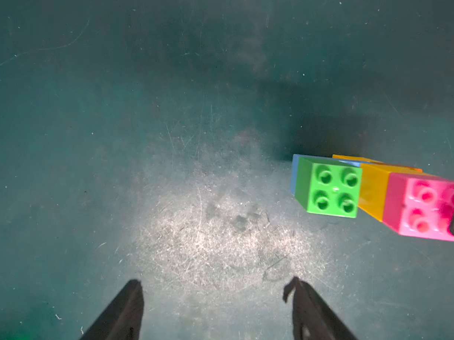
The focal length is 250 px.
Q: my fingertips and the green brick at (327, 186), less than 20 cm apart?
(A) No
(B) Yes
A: (B)
